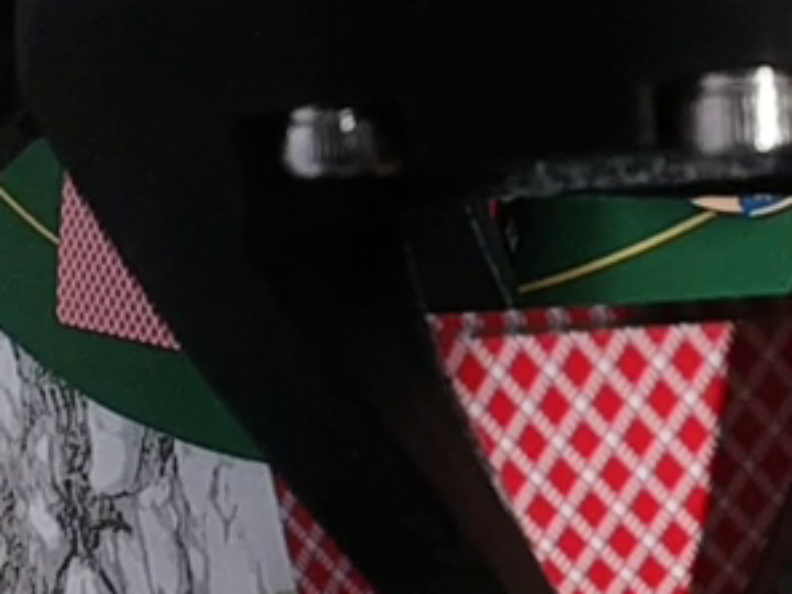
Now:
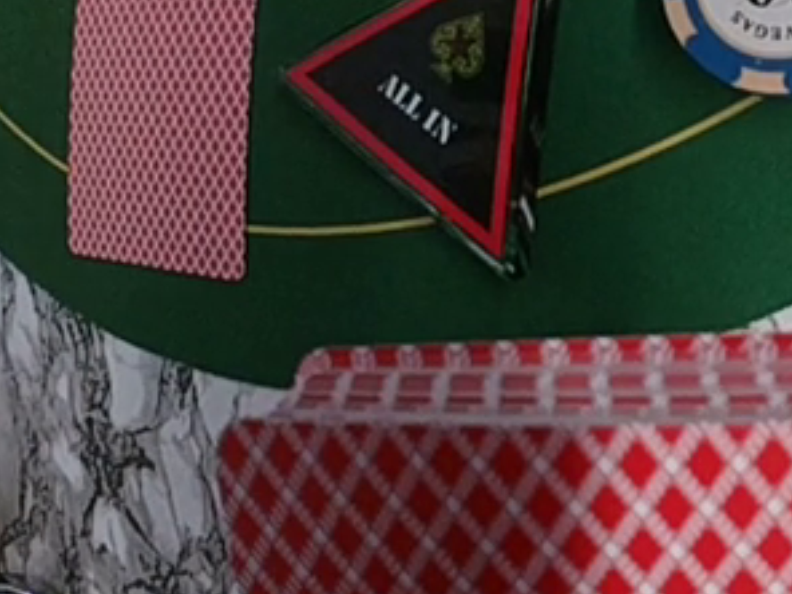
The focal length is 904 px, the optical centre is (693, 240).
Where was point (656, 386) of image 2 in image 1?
moved
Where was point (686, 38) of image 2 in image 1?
hidden
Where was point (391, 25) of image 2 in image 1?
hidden
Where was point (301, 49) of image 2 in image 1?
hidden
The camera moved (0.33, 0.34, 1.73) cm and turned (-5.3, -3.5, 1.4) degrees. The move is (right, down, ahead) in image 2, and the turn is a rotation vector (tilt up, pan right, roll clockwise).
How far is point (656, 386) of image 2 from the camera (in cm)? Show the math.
Match in image 1: it moved, so can't triangulate
Depth ≈ 5.6 cm
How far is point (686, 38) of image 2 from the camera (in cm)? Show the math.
Match in image 1: hidden, so can't triangulate
Depth ≈ 15.2 cm
